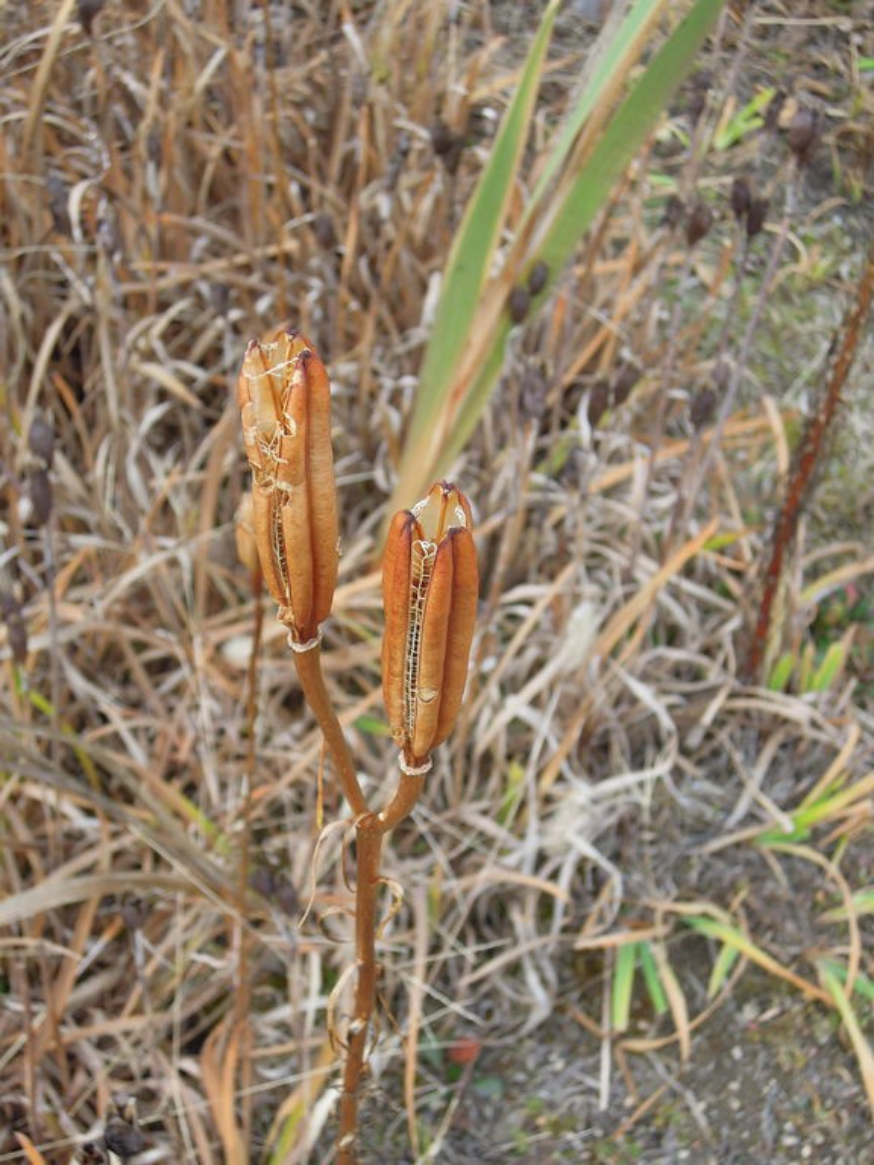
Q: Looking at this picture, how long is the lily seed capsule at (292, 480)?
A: Around 6 cm
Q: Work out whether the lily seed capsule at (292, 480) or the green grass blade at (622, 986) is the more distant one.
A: The green grass blade
